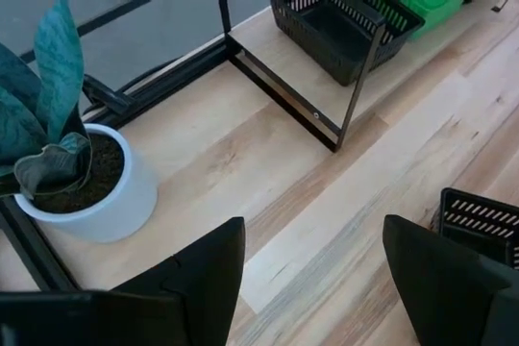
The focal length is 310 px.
Could the gripper sweep through the whole left half of the photo and hit the potted plant? Yes.
If the gripper sweeps from the far right of the camera view to the far left, does it pass the potted plant after or before passing its current position? After.
Would a gripper entering from the left border of the photo reach the white pot at (111, 220) sooner than one entering from the right border? Yes.
If the black basket at (509, 234) were nudged toward the picture's centre line, which way would it travel, left or right? Left.
Hit the white pot at (111, 220) sideways toward the farthest side edge of the frame. Which way is that, left or right? Right.
Which half of the photo could you skip when looking for the black basket at (509, 234), left or right? Left.
